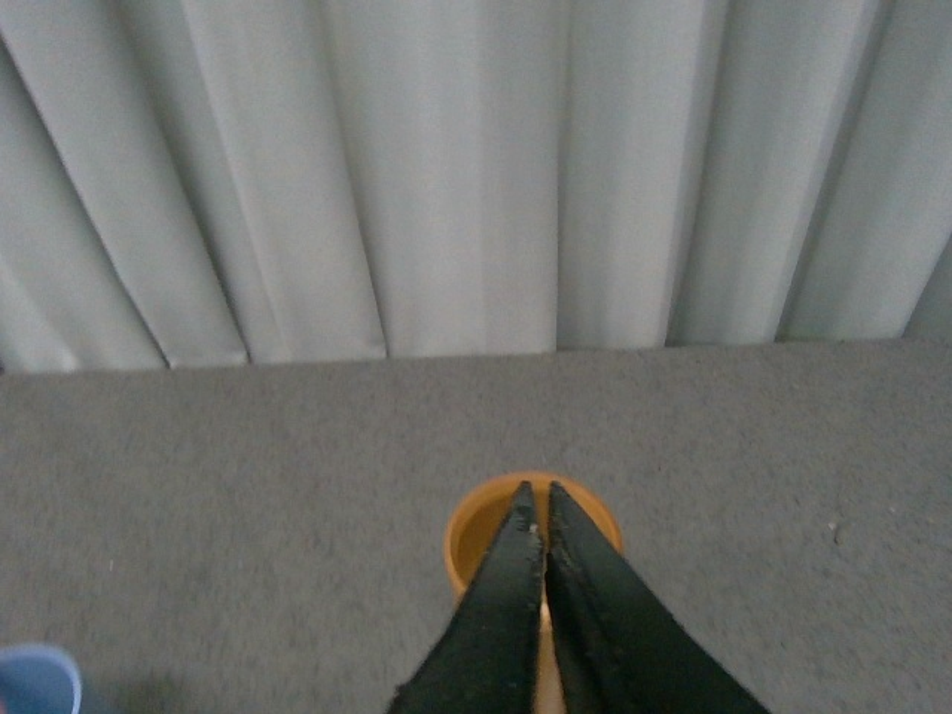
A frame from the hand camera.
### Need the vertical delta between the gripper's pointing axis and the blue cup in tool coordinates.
down: 7.4 inches

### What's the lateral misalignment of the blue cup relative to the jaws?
left: 8.1 inches

